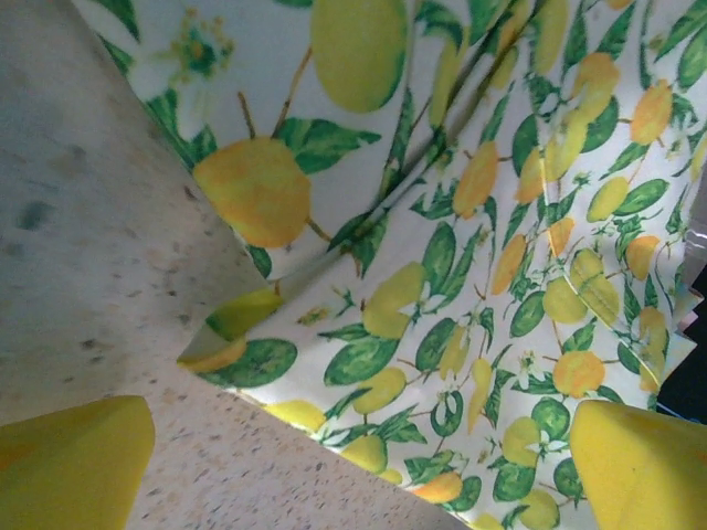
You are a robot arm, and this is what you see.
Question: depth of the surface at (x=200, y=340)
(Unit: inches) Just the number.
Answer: 3.9

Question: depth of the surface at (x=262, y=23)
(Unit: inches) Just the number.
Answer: 3.1

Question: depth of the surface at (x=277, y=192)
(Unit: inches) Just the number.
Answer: 3.7

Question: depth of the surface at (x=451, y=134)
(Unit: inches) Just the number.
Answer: 4.7

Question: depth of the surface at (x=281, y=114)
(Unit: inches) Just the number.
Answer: 3.4

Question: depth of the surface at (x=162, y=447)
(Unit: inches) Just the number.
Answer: 4.5

